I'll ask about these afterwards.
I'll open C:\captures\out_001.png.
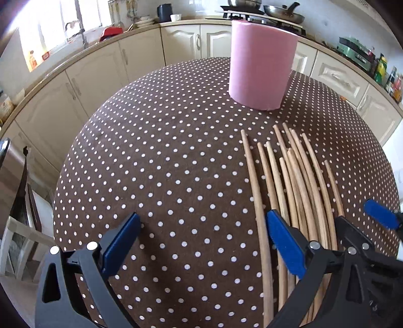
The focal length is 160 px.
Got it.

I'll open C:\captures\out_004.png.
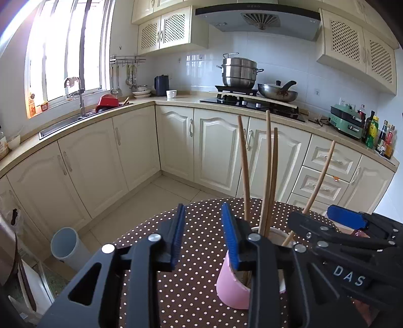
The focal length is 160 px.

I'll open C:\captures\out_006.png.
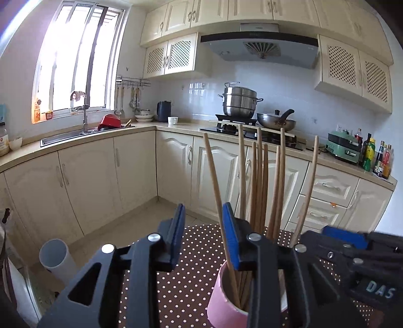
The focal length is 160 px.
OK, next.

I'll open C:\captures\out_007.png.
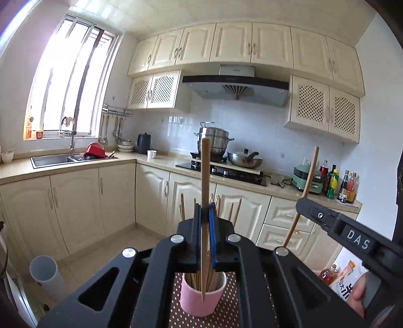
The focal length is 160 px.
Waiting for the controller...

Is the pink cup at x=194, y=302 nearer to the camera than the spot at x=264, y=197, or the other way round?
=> Pretty sure it's the pink cup at x=194, y=302.
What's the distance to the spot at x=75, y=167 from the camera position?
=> Close to 79.3cm.
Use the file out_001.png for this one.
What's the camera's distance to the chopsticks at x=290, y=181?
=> Depth: 12.4cm.
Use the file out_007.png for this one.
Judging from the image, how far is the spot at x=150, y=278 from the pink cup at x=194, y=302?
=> It's about 24.3cm.
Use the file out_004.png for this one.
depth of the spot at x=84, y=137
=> Around 75.7cm.
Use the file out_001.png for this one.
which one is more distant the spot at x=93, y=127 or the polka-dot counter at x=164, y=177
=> The spot at x=93, y=127 is the more distant one.
